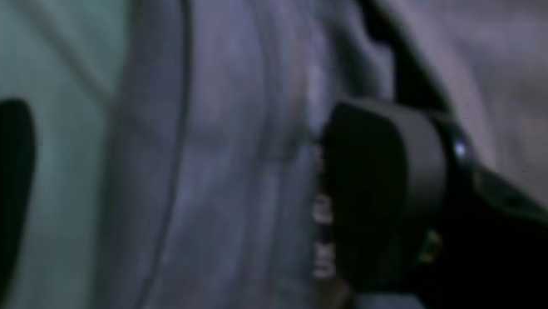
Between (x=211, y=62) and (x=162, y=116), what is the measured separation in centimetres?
1.8

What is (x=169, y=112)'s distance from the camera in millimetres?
100

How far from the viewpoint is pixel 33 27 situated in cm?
10.8

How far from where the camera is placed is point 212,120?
10.4 centimetres

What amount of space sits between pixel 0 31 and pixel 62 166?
38 mm

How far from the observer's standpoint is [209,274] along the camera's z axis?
0.324ft

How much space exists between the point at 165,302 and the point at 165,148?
33 millimetres

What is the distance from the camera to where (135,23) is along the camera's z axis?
0.357ft

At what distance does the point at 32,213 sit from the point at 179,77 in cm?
5.1

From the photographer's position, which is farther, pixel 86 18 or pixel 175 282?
pixel 86 18

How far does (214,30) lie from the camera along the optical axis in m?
0.11

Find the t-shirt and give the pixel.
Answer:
(225, 102)

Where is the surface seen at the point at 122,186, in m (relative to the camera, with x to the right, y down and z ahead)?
(-0.034, 0.007, 0.097)

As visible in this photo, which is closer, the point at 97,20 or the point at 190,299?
the point at 190,299

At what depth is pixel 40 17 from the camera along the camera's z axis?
0.11 metres

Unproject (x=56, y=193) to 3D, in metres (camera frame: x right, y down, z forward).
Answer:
(-0.054, 0.010, 0.105)

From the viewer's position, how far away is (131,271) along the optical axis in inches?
3.63
